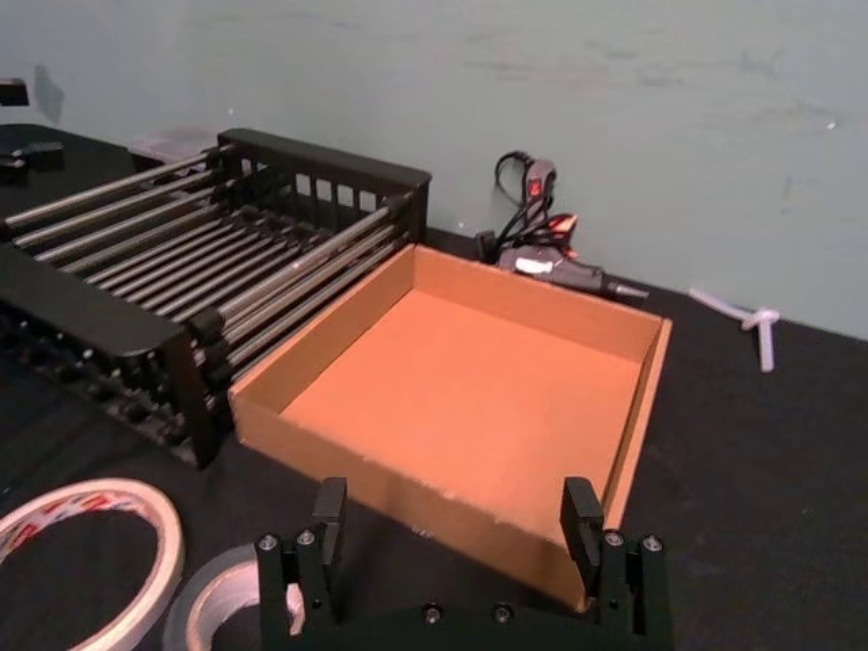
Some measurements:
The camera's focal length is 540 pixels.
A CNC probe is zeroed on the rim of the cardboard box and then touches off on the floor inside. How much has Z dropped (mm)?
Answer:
37
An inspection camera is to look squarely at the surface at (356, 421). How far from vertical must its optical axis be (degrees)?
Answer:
1
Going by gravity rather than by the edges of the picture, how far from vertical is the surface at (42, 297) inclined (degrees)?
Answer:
87
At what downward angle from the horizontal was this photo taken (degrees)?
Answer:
35
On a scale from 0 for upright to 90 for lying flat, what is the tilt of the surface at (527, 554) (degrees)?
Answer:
0
